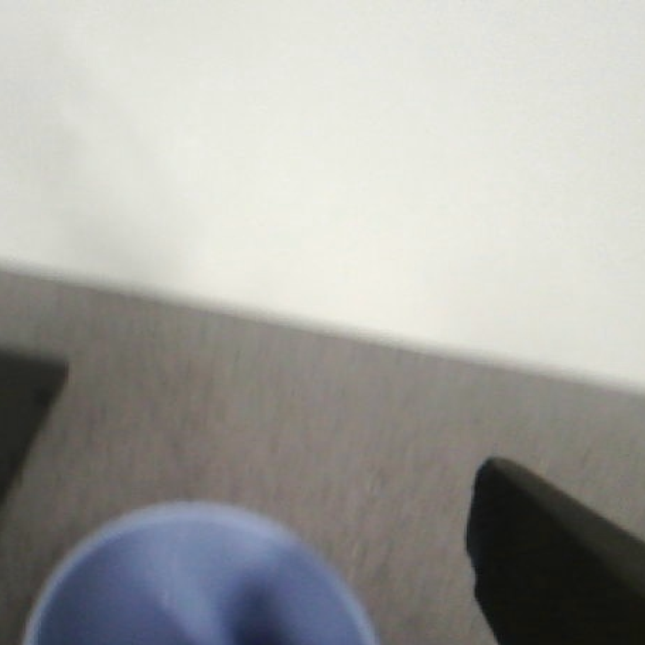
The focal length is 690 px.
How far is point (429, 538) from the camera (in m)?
0.344
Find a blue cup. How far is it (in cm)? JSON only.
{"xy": [186, 590], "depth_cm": 21.0}
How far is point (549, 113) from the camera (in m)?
0.428
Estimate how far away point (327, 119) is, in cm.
43.4
